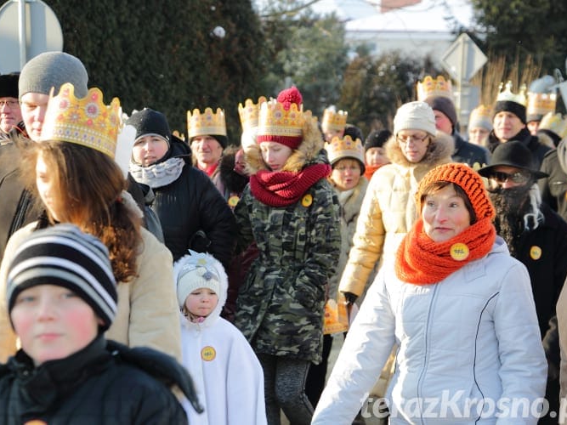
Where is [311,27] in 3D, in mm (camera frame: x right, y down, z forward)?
(1121, -7392, 43017)

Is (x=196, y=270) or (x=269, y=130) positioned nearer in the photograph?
(x=196, y=270)

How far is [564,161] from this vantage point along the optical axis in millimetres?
8575

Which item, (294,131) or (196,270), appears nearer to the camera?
(196,270)

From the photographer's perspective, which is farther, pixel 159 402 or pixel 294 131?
pixel 294 131

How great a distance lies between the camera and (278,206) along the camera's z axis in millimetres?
6766

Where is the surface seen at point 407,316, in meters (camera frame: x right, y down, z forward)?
(0.55, 0.46, 4.75)

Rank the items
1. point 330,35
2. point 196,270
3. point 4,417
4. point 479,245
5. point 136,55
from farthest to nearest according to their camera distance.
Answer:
point 330,35 → point 136,55 → point 196,270 → point 479,245 → point 4,417

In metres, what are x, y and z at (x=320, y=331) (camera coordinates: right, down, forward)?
(0.23, 0.75, 6.82)

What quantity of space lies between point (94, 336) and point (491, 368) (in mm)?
2288

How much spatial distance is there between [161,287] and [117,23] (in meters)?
12.2

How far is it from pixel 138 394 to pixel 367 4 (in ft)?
78.7

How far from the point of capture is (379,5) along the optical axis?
25170 millimetres

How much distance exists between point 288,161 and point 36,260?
13.7 feet

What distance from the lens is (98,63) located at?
14.6 meters

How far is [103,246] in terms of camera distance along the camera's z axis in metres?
3.00

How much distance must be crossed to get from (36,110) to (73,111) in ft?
2.56

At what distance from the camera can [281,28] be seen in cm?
2478

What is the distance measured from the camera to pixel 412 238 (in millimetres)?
5000

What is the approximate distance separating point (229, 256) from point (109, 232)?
3233 millimetres

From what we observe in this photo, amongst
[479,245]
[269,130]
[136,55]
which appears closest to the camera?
[479,245]

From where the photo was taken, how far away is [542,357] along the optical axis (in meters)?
4.61

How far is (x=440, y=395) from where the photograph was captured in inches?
180
